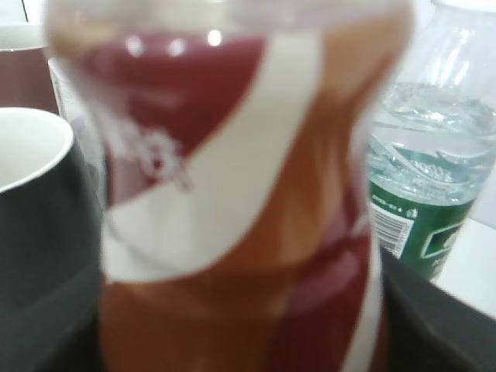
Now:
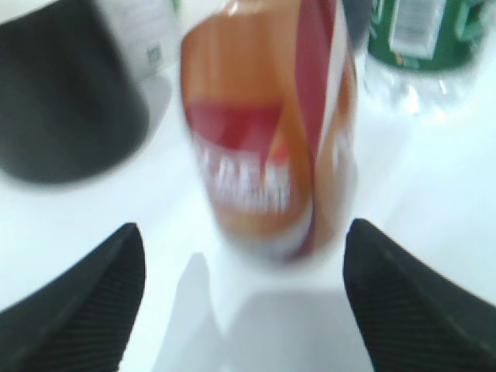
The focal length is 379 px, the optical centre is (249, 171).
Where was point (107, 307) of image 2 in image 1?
on the gripper
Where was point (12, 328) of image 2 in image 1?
on the gripper
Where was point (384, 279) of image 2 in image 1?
on the gripper
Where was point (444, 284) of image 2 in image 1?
on the gripper
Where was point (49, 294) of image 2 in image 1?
on the gripper
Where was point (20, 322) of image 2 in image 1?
on the gripper
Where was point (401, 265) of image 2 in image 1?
on the gripper
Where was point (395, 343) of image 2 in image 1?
on the gripper
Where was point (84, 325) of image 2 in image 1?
on the gripper
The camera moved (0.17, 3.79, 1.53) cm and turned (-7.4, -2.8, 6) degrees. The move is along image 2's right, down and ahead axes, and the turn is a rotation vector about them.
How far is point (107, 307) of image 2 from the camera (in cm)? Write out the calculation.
Same point in image 1: it moves with the camera, so can't triangulate
Estimated depth ≈ 8.9 cm
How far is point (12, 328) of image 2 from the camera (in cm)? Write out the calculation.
Same point in image 1: it moves with the camera, so can't triangulate
Estimated depth ≈ 6.6 cm
